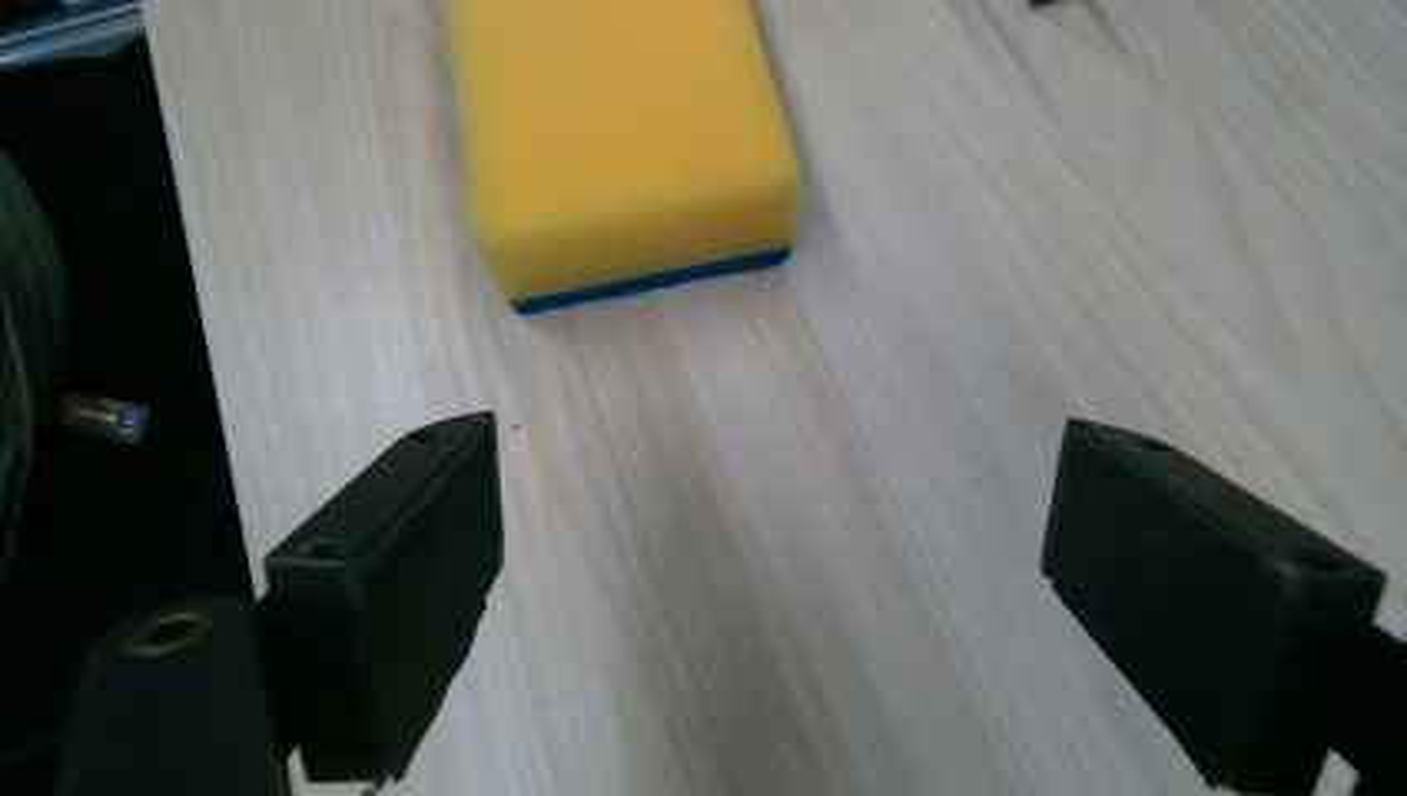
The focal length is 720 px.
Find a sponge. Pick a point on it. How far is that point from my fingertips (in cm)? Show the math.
Where the fingertips would meet: pixel (759, 439), depth ≈ 11.2 cm
Sponge: pixel (632, 174), depth ≈ 14.8 cm
Ahead = object depth − fingertip depth = 14.8 − 11.2 = 3.6 cm
Right of the fingertips ≈ -2.3 cm
Down from the fingertips ≈ -5.2 cm
Total distance = √(ahead² + right² + down²) = √(3.6² + (-2.3)² + (-5.2)²) = 6.7 cm
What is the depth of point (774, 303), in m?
0.176
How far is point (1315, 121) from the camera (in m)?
0.188
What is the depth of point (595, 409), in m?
0.168
